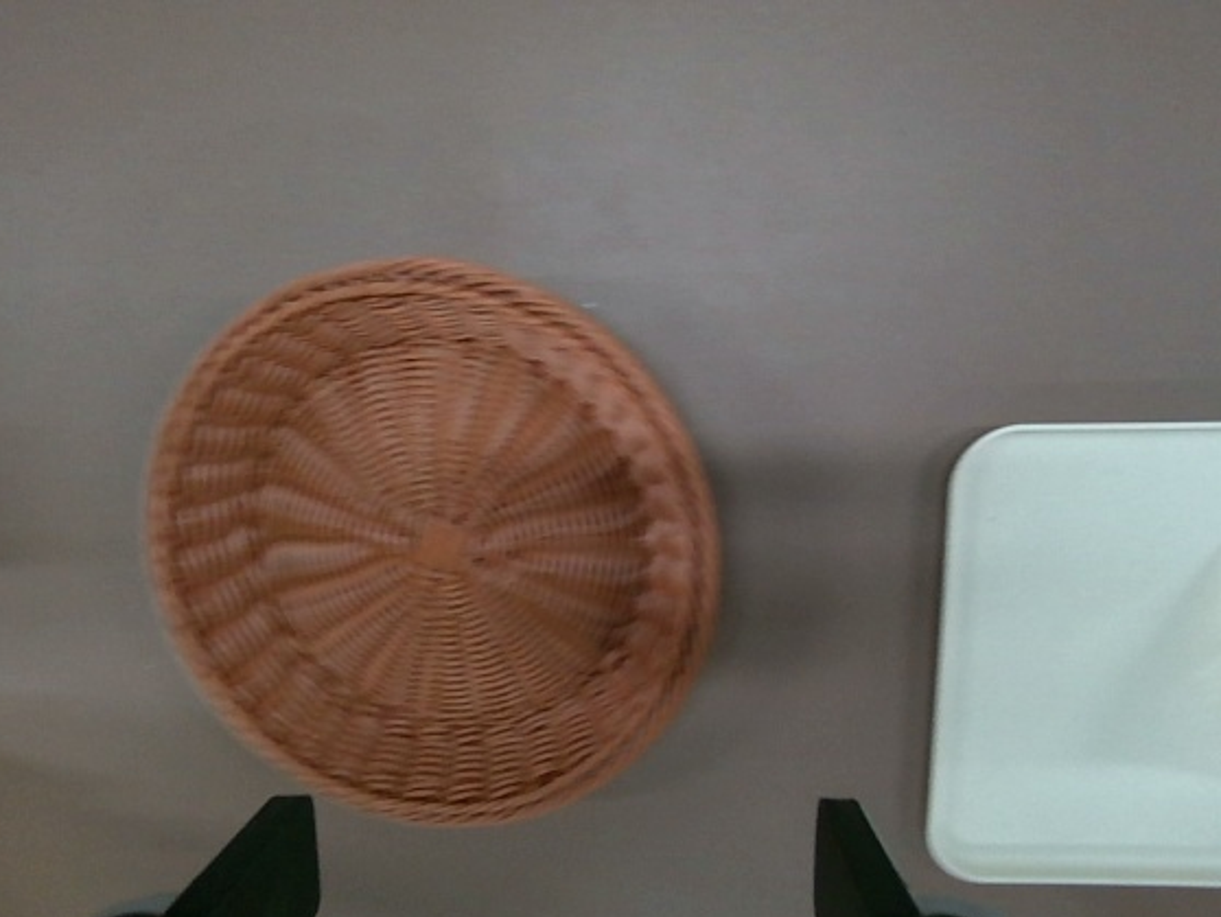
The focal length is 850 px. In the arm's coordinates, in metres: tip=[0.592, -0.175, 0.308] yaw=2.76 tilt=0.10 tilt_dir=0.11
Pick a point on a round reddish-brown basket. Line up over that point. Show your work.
Round reddish-brown basket: at (434, 530)
Going straight down, the gripper lands at: (656, 523)
Error right in the image ~ -0.123 m
Error up in the image ~ -0.008 m
Image right, in the arm's axes = (cos(yaw), sin(yaw)) = (cos(2.76), sin(2.76)) = (-0.928, 0.372)
Image up, in the arm's axes = (-sin(yaw), cos(yaw)) = (-0.372, -0.928)
Move = error right * image right + error up * image up = -0.123 * (-0.928, 0.372) + (-0.008) * (-0.372, -0.928) = (0.117, -0.038) m
New position = tip + move = (0.592, -0.175) + (0.117, -0.038) = (0.709, -0.213) m
Length of the move = sqrt(0.117**2 + (-0.038)**2) = 0.123 m
Already lined up (within 0.02 m)? 0.123 >= 0.02, so no
